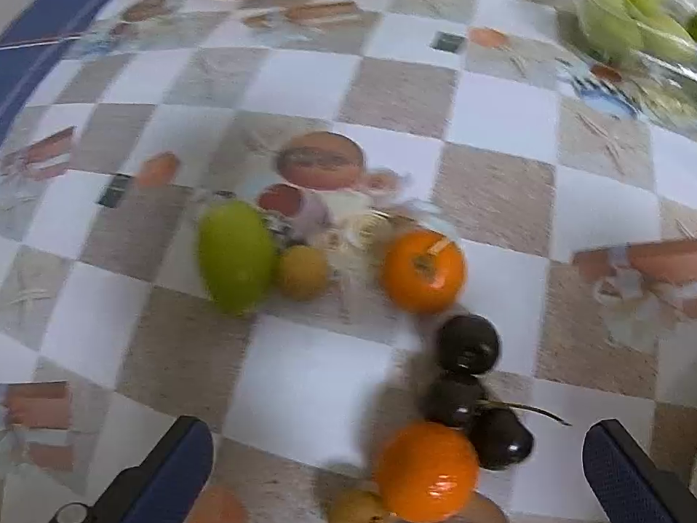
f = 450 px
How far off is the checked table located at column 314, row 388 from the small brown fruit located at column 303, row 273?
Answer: about 52 millimetres
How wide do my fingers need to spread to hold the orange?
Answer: about 36 millimetres
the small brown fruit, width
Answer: about 24 millimetres
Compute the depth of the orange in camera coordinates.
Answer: about 183 millimetres
